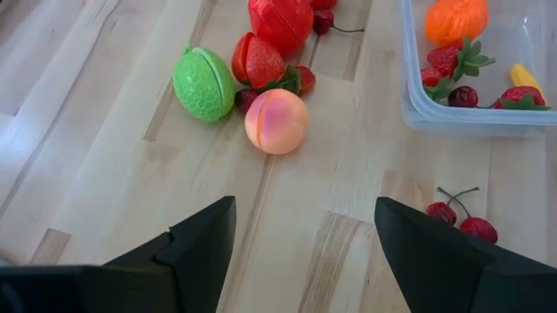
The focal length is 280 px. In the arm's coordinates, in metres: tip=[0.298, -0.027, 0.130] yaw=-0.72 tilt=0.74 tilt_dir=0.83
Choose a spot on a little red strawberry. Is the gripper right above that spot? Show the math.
Little red strawberry: pixel (308, 76)
Going straight down, the gripper lands at: (291, 242)
Offset right in the image ≈ 0.017 m
Offset up in the image ≈ 0.145 m
Image right, in the arm's axes = (cos(yaw), sin(yaw)) = (cos(-0.72), sin(-0.72)) = (0.752, -0.659)
Image up, in the arm's axes = (-sin(yaw), cos(yaw)) = (0.659, 0.752)
Move = offset right × image right + offset up × image up = 0.017 × (0.752, -0.659) + 0.145 × (0.659, 0.752) = (0.108, 0.098) m
New position = tip + move = (0.298, -0.027) + (0.108, 0.098) = (0.406, 0.071) m
Length of the move = √(0.108² + 0.098²) = 0.146 m
Lined up (within 0.02 m)? 0.146 ≥ 0.02, so no
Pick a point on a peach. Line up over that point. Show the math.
Peach: pixel (277, 116)
Going straight down, the gripper lands at: (291, 242)
Offset right in the image ≈ -0.013 m
Offset up in the image ≈ 0.090 m
Image right, in the arm's axes = (cos(yaw), sin(yaw)) = (cos(-0.72), sin(-0.72)) = (0.752, -0.659)
Image up, in the arm's axes = (-sin(yaw), cos(yaw)) = (0.659, 0.752)
Move = offset right × image right + offset up × image up = -0.013 × (0.752, -0.659) + 0.090 × (0.659, 0.752) = (0.050, 0.076) m
New position = tip + move = (0.298, -0.027) + (0.050, 0.076) = (0.348, 0.049) m
Length of the move = √(0.050² + 0.076²) = 0.091 m
Lined up before the move (within 0.02 m)? 0.091 ≥ 0.02, so no
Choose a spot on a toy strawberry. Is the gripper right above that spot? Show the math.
Toy strawberry: pixel (258, 63)
Going straight down, the gripper lands at: (291, 242)
Offset right in the image ≈ -0.029 m
Offset up in the image ≈ 0.144 m
Image right, in the arm's axes = (cos(yaw), sin(yaw)) = (cos(-0.72), sin(-0.72)) = (0.752, -0.659)
Image up, in the arm's axes = (-sin(yaw), cos(yaw)) = (0.659, 0.752)
Move = offset right × image right + offset up × image up = -0.029 × (0.752, -0.659) + 0.144 × (0.659, 0.752) = (0.073, 0.127) m
New position = tip + move = (0.298, -0.027) + (0.073, 0.127) = (0.371, 0.100) m
Length of the move = √(0.073² + 0.127²) = 0.146 m
Lined up (within 0.02 m)? 0.146 ≥ 0.02, so no
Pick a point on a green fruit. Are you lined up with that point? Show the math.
Green fruit: pixel (204, 83)
Going straight down, the gripper lands at: (291, 242)
Offset right in the image ≈ -0.072 m
Offset up in the image ≈ 0.122 m
Image right, in the arm's axes = (cos(yaw), sin(yaw)) = (cos(-0.72), sin(-0.72)) = (0.752, -0.659)
Image up, in the arm's axes = (-sin(yaw), cos(yaw)) = (0.659, 0.752)
Move = offset right × image right + offset up × image up = -0.072 × (0.752, -0.659) + 0.122 × (0.659, 0.752) = (0.026, 0.139) m
New position = tip + move = (0.298, -0.027) + (0.026, 0.139) = (0.324, 0.112) m
Length of the move = √(0.026² + 0.139²) = 0.141 m
Lined up (within 0.02 m)? 0.141 ≥ 0.02, so no
